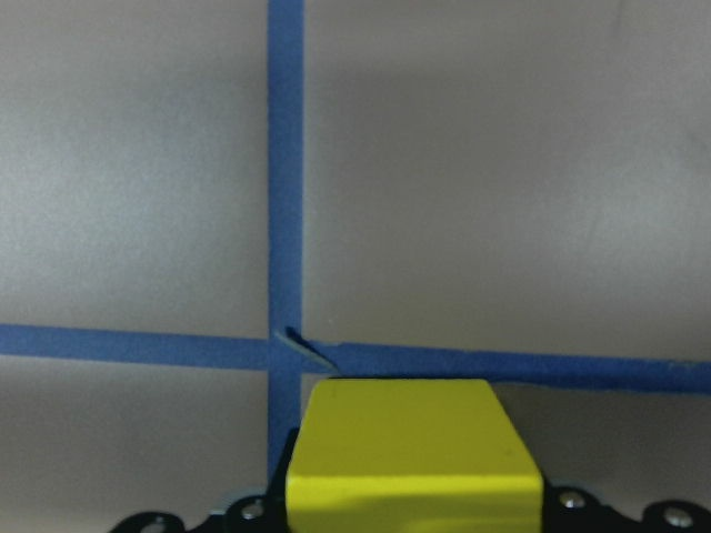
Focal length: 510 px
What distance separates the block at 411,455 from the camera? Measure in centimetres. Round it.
12 centimetres
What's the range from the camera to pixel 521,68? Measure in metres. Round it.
0.14 metres
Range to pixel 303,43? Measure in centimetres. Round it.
15 centimetres
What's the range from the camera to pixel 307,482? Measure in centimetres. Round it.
11 centimetres
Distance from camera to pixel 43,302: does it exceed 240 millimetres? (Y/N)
N
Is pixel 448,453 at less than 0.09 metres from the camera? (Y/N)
N
